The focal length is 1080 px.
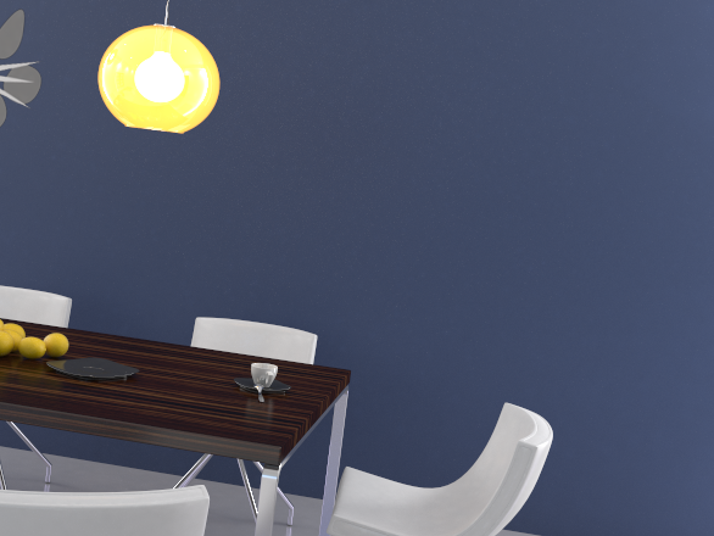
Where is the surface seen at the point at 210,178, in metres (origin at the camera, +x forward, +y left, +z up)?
(4.80, 0.65, 0.40)

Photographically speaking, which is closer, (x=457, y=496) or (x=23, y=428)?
(x=457, y=496)

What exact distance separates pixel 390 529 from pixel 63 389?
1001 mm

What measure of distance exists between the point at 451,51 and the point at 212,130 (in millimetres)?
1105

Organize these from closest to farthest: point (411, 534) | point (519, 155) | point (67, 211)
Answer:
point (411, 534)
point (519, 155)
point (67, 211)

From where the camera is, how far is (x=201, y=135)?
4.79m

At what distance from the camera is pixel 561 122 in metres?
4.55

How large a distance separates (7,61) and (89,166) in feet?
2.00

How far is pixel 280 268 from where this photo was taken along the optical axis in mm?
4785

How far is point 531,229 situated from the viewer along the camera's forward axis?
15.1 ft

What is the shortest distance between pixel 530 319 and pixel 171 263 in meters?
1.61

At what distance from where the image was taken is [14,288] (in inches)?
181

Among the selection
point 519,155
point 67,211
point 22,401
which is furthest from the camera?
point 67,211

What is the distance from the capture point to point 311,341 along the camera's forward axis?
4.34 metres

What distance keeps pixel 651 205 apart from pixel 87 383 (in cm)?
253

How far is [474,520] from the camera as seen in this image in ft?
9.85

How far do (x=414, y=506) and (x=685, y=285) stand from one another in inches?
70.3

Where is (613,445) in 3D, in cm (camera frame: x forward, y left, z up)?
(462, -110, -76)

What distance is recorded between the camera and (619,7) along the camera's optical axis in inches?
177

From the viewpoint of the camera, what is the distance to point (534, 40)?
455 cm

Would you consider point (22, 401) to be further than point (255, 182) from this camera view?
No

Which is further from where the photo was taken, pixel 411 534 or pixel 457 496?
pixel 457 496

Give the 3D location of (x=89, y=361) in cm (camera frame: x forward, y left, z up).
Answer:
(334, 82, -29)
